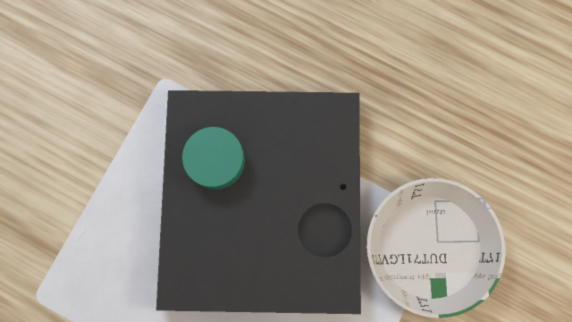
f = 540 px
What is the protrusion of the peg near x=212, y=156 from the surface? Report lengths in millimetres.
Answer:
18
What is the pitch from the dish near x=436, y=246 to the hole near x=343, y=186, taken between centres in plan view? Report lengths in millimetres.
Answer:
84
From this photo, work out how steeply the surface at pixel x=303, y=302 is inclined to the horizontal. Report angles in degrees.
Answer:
0
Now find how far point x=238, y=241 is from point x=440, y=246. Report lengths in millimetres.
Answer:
161
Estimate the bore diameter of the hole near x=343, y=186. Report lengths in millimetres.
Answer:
5
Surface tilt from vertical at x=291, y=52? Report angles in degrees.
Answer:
90
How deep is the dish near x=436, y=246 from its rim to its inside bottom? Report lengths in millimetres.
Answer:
18
